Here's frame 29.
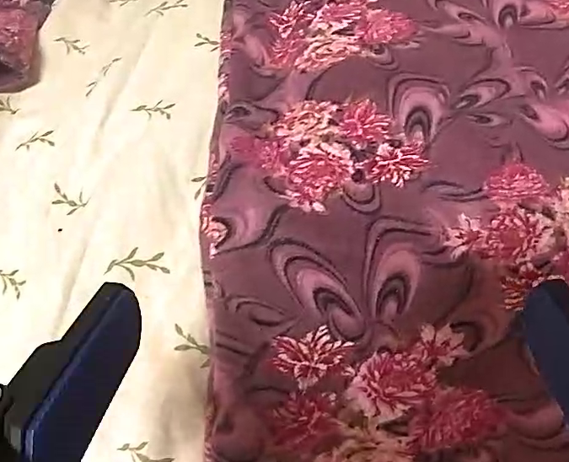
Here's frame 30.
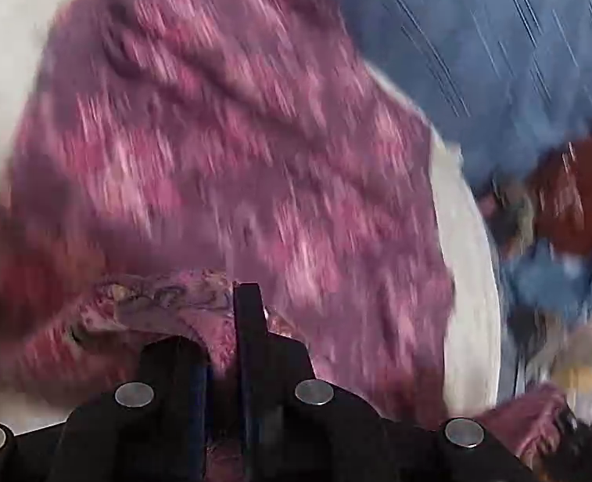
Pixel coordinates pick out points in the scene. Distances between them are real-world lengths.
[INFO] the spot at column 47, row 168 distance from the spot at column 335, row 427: 0.173 meters
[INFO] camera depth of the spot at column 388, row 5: 0.479 meters
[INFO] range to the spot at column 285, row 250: 0.310 meters
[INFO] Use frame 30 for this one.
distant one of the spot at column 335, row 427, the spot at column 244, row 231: the spot at column 244, row 231
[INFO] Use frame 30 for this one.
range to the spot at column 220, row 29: 0.303 meters
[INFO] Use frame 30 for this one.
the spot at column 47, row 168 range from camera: 0.190 meters
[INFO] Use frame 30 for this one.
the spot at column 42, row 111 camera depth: 0.193 meters
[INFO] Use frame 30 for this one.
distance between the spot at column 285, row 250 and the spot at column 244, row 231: 0.037 meters
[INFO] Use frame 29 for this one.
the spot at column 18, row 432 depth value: 0.075 meters
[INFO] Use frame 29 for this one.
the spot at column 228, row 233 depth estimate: 0.200 meters
